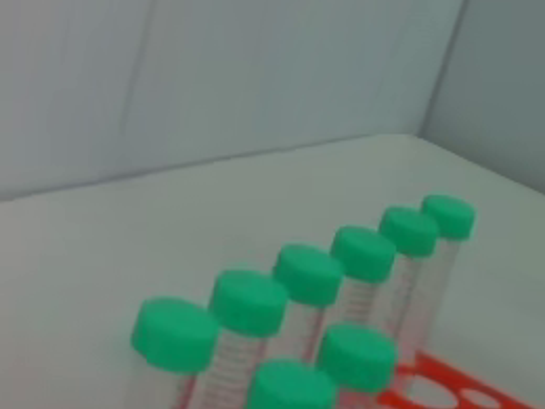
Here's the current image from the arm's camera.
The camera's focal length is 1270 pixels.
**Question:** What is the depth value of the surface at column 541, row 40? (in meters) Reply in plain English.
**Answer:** Roughly 0.992 m from the viewpoint.

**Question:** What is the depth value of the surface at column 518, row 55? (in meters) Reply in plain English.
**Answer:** Roughly 1.004 m from the viewpoint.

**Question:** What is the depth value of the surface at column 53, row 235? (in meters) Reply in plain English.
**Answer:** Roughly 0.645 m from the viewpoint.

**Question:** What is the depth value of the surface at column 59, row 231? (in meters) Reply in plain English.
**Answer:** Roughly 0.653 m from the viewpoint.

